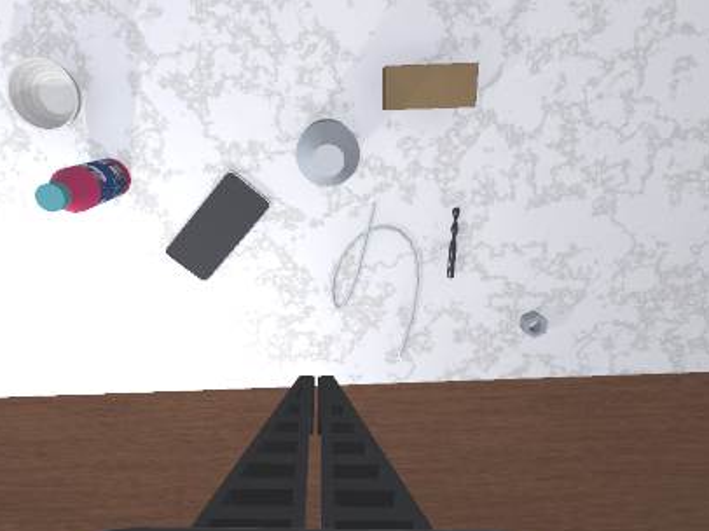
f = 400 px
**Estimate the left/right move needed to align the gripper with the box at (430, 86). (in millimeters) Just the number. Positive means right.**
129

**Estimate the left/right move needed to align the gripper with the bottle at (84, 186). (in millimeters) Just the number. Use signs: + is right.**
-262

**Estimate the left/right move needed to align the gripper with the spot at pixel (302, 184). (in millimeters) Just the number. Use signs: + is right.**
-26

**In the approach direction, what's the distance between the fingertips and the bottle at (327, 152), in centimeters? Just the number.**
27.9

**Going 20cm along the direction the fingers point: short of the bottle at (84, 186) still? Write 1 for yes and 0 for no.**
1

